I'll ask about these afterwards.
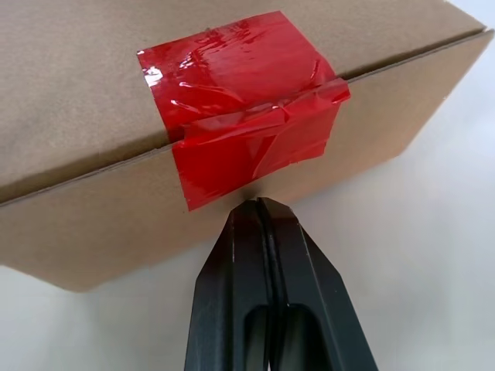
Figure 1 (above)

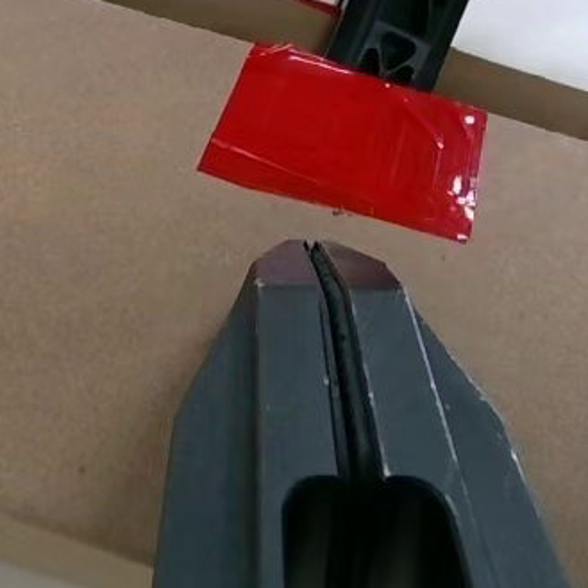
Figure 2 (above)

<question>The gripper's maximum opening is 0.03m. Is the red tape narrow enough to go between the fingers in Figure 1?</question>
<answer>no</answer>
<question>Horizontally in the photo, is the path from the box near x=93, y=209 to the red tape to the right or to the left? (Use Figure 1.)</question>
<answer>right</answer>
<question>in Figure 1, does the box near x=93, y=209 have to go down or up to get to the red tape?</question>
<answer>up</answer>
